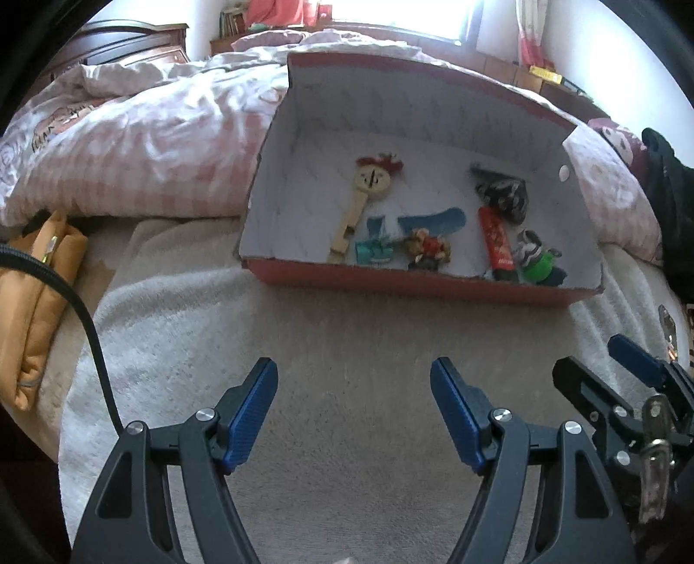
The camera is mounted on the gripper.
- Where along the depth axis is pixel (x=488, y=174), counting from the camera? (Unit: cm)
- 21 cm or so.
- Find the real distance, not the image one, between pixel (x=396, y=496) and pixel (x=263, y=186). (Unit: cm)
- Around 21 cm, point to point.
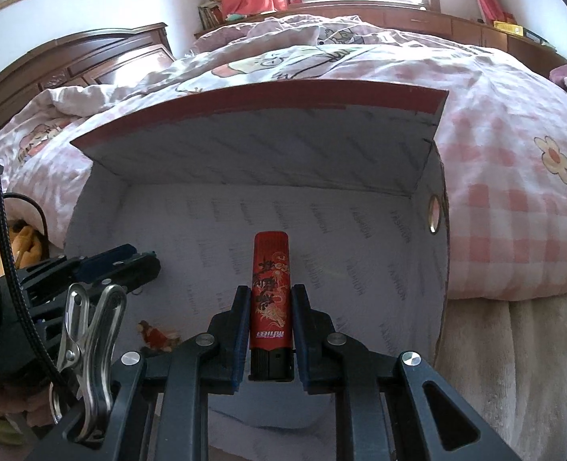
- Where along the depth axis is pixel (x=460, y=135), counting from the camera? (Unit: cm)
- 14 cm or so.
- Find the real distance, not the image one, between pixel (x=313, y=255) and pixel (x=301, y=56). (Unit: cm)
- Around 25 cm, point to point.
